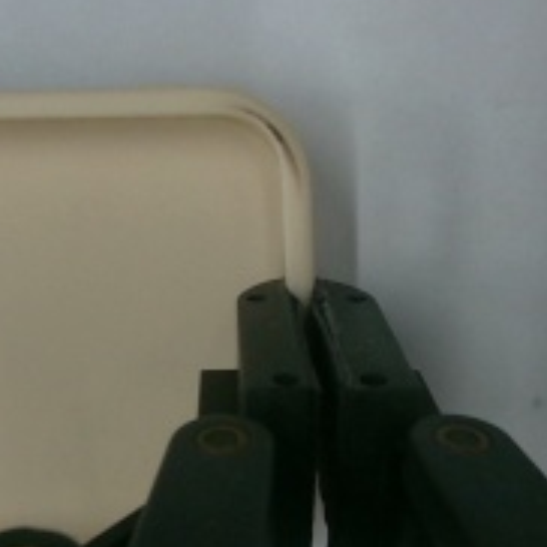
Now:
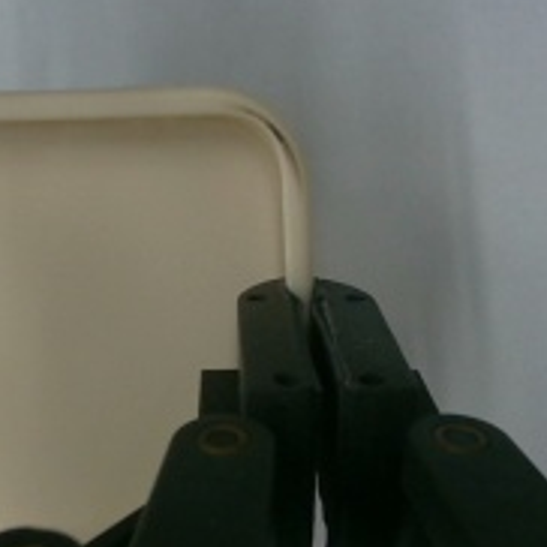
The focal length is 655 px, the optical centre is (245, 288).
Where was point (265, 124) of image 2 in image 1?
moved
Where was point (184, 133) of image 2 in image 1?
moved
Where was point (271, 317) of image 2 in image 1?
on the gripper
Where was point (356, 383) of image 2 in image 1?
on the gripper
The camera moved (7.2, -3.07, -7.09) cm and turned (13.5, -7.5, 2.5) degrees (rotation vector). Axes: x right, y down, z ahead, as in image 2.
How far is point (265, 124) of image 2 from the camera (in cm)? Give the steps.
Match in image 1: it moved, so can't triangulate
Estimated depth ≈ 10.0 cm
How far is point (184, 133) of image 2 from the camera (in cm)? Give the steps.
Match in image 1: it moved, so can't triangulate
Estimated depth ≈ 10.9 cm
